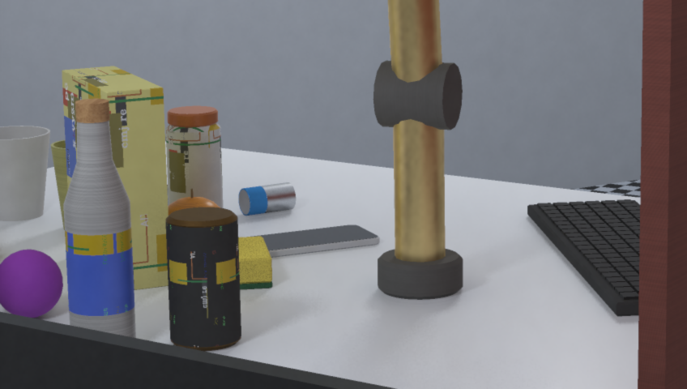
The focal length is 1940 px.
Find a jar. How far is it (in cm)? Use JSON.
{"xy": [194, 154], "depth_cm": 214.3}
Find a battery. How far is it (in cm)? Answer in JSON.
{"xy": [266, 198], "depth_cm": 230.5}
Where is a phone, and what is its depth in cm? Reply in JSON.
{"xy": [318, 240], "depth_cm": 215.1}
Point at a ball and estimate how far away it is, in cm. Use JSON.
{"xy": [29, 283], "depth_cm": 186.2}
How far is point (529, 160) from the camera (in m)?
5.440
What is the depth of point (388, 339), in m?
1.802
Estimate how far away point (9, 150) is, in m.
2.276
